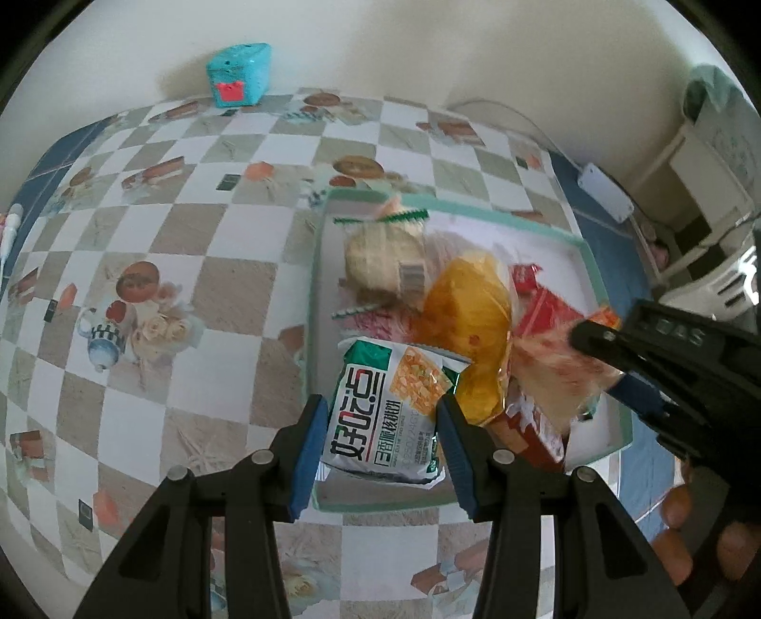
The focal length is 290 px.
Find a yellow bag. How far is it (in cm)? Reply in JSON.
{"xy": [469, 329], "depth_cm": 15.1}
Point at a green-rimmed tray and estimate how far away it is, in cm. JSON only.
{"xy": [589, 262], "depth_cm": 26.4}
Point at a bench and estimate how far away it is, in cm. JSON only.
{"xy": [229, 295], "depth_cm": 19.8}
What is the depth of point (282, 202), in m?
0.237
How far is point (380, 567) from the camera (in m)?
0.147
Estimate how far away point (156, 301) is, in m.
0.183
